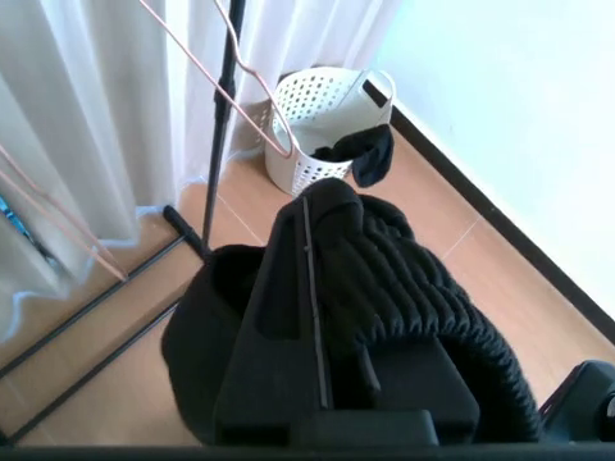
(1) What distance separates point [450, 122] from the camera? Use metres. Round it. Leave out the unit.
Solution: 1.6
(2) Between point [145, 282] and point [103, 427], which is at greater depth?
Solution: point [145, 282]
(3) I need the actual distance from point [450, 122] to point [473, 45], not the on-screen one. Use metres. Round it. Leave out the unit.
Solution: 0.3
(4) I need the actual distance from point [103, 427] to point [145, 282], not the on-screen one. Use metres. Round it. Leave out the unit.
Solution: 0.4
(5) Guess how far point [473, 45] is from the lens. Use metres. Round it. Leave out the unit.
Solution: 1.4
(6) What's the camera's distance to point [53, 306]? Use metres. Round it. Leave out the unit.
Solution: 1.2
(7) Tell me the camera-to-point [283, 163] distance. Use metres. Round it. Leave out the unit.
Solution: 1.4
